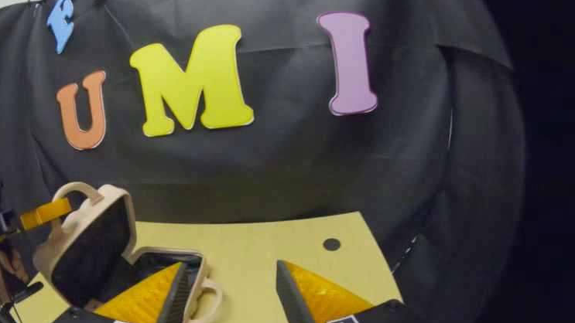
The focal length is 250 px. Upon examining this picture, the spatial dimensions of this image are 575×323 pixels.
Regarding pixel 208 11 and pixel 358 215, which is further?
pixel 358 215

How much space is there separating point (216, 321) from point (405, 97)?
88.2 cm

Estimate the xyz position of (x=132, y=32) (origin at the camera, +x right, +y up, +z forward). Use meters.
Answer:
(-0.459, 0.493, 0.612)

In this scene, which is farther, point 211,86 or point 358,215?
point 358,215

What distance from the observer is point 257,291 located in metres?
0.55

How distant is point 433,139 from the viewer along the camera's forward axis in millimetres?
814

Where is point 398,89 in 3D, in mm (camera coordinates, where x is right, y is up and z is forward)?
(363, 256, 727)

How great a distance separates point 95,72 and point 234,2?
21.61 inches

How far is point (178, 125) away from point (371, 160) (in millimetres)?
626

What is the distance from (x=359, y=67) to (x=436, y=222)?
0.79 m

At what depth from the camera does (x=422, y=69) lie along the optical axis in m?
0.72

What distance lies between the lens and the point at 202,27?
60.4 centimetres

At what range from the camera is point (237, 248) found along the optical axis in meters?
0.73

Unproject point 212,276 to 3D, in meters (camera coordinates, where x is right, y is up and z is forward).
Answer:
(-0.188, -0.354, 0.603)

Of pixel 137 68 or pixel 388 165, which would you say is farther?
pixel 388 165

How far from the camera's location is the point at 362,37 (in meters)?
0.63

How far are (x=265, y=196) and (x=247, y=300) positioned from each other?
39.1 cm

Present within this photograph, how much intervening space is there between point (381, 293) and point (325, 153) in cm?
48.0

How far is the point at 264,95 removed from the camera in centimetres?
68.2

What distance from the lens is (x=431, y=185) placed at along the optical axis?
89.2cm

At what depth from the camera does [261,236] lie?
2.595 ft
